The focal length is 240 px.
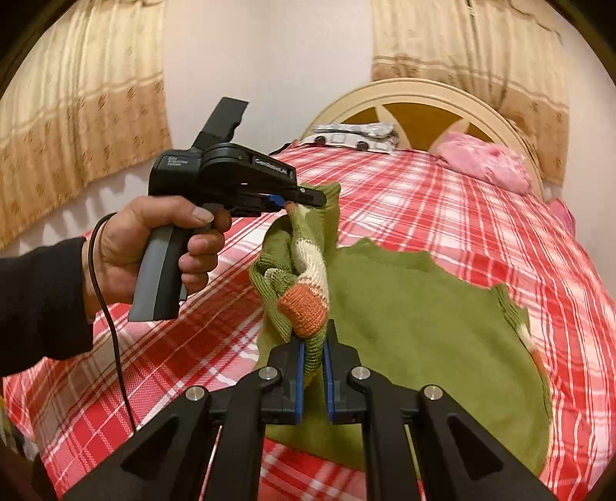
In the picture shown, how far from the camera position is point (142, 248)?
0.14m

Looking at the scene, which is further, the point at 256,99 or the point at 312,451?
the point at 256,99

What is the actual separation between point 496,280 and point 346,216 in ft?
1.04

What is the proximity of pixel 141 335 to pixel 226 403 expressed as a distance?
0.822 feet

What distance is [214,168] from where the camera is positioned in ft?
0.46

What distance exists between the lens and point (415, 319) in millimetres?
235

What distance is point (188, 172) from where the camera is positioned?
5.39 inches

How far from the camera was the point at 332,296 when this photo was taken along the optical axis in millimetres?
261

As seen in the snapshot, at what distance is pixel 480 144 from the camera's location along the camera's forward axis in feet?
3.04

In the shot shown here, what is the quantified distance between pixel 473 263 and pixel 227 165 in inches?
15.05

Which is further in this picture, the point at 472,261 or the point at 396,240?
the point at 396,240

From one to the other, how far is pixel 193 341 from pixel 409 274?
0.928 ft

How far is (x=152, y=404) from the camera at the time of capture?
0.16m

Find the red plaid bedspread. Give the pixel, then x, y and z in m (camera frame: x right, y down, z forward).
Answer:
(443, 216), at (0.318, -0.118, 0.494)

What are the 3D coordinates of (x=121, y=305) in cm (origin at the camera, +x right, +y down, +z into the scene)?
(-28.4, 6.0, 26.9)

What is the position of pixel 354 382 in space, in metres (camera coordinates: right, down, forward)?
(0.015, 0.040, 0.073)

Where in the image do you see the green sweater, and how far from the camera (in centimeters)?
[404,308], 24.8 centimeters

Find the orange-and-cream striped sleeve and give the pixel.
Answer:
[306, 305]

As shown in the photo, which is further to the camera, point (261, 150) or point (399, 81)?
point (261, 150)

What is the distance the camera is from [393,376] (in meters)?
0.18
